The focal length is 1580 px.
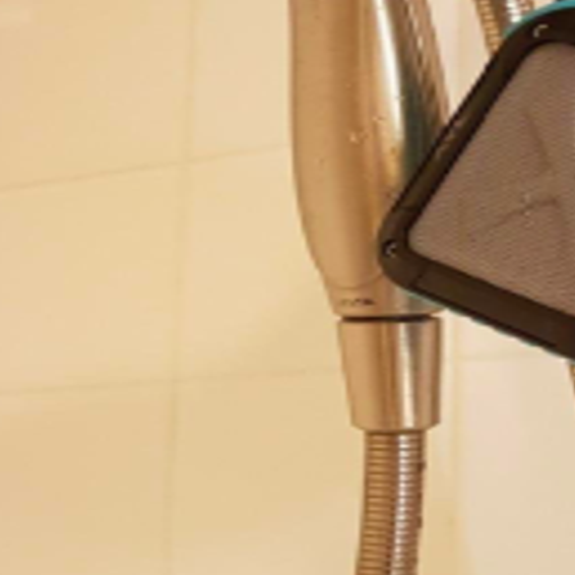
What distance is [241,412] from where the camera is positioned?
30.4 inches

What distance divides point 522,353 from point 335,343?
100 millimetres

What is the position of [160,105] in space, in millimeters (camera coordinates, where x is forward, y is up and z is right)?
(836, 96, -66)

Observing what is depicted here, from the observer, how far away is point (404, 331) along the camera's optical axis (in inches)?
20.8

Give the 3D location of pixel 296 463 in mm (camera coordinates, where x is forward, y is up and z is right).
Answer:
(747, -83, 4)

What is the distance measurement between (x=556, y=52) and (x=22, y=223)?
0.49 m

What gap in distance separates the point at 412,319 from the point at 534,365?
17 cm

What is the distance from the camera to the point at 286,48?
790 millimetres

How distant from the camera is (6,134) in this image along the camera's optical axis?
900 millimetres

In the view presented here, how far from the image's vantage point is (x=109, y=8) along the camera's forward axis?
2.86 ft

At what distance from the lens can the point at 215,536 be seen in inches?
30.2

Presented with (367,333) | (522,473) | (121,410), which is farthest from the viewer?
(121,410)

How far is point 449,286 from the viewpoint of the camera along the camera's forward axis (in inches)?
18.0

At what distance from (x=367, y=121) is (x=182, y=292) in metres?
0.31

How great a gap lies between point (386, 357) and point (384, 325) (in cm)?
1

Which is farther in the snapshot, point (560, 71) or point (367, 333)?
point (367, 333)

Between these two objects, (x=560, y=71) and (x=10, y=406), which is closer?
(x=560, y=71)

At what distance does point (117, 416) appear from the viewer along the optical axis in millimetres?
816

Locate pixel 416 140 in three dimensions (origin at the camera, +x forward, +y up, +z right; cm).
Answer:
(51, 5, 4)

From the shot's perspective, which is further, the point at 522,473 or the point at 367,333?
the point at 522,473

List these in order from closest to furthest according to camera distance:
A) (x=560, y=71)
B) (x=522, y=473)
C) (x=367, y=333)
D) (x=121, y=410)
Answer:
(x=560, y=71) < (x=367, y=333) < (x=522, y=473) < (x=121, y=410)

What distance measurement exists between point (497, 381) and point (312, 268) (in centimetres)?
12

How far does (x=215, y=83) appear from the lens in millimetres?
815
